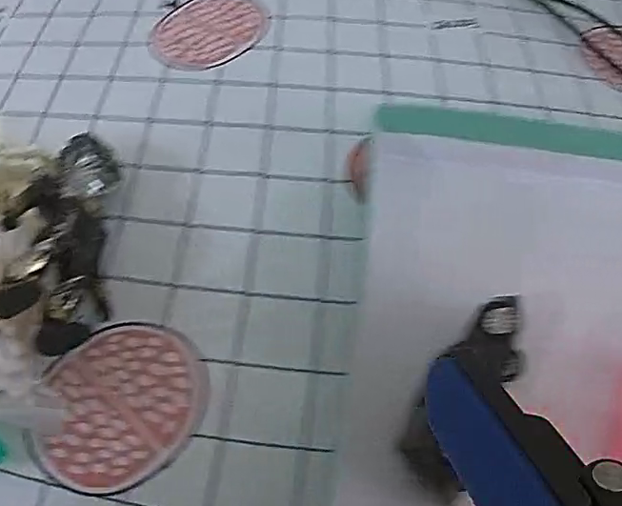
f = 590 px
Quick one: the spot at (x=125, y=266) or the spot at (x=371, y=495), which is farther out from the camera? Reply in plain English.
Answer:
The spot at (x=125, y=266) sits farther back.
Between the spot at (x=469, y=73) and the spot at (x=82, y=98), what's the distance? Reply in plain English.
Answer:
Approximately 20.7cm.
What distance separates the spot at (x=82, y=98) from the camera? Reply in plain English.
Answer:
28.0cm or so.
